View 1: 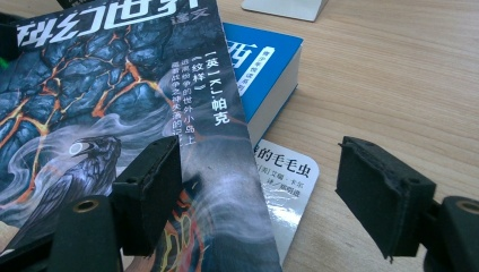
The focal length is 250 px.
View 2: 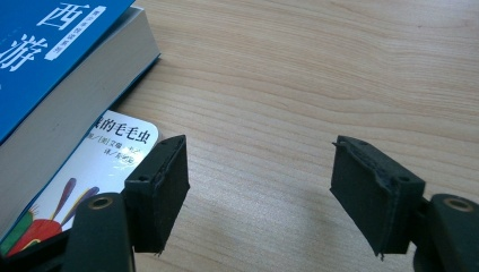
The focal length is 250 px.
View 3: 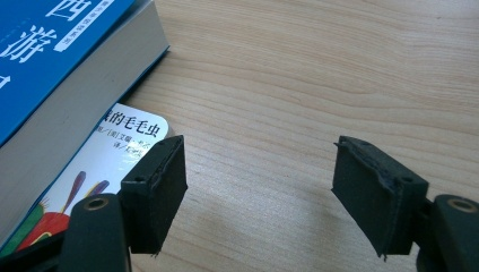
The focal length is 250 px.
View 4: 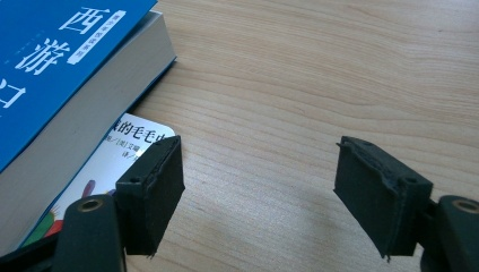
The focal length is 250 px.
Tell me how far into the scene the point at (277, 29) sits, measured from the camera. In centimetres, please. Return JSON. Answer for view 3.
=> {"estimate_cm": 19}
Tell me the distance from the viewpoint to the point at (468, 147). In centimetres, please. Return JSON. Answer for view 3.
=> {"estimate_cm": 13}
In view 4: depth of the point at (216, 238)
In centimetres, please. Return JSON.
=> {"estimate_cm": 12}
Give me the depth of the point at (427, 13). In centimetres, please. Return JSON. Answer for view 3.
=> {"estimate_cm": 18}
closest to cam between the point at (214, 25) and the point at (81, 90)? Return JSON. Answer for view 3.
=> {"estimate": "point at (81, 90)"}
